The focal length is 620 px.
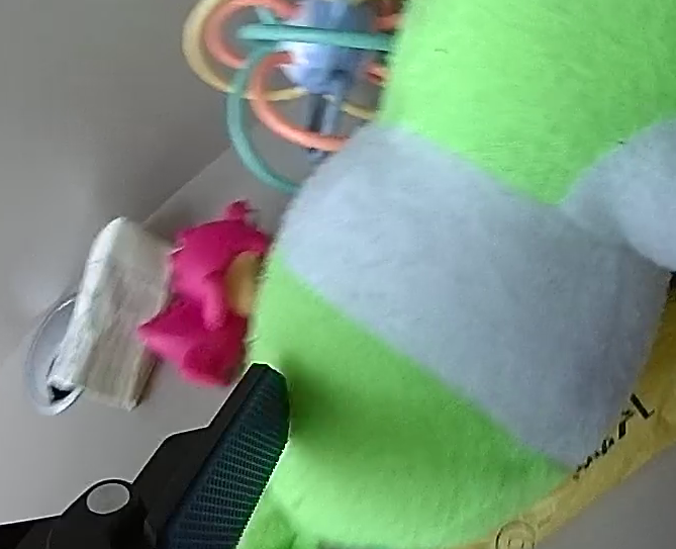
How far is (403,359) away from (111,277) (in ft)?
0.655

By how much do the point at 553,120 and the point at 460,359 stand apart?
1.77 inches

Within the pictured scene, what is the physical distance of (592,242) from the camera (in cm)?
10.5

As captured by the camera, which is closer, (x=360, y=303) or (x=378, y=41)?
(x=360, y=303)

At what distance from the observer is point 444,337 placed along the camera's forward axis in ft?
0.356

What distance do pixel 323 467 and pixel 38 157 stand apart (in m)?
0.238

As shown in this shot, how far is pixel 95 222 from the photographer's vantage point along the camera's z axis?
1.051ft

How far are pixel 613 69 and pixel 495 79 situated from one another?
0.021m

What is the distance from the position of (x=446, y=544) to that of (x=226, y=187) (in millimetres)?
216

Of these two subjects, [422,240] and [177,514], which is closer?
[177,514]

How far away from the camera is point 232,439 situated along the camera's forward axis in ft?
0.321

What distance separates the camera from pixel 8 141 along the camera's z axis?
0.272 meters

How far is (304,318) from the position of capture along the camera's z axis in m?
0.123

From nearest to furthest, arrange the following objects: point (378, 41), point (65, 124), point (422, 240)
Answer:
1. point (422, 240)
2. point (378, 41)
3. point (65, 124)

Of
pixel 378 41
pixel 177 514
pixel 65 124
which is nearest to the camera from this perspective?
pixel 177 514

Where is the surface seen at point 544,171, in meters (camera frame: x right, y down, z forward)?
(0.036, -0.018, 0.104)

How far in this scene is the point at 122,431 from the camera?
0.847ft

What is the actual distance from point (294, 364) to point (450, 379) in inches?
1.29

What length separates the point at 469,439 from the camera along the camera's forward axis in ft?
0.362

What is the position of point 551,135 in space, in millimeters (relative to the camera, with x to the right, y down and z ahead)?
(36, -24, 101)

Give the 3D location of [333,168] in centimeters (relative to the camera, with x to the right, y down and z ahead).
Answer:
(-0.1, -2.2, 12.7)

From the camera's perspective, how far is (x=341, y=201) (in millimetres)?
121

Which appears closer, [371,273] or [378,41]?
[371,273]
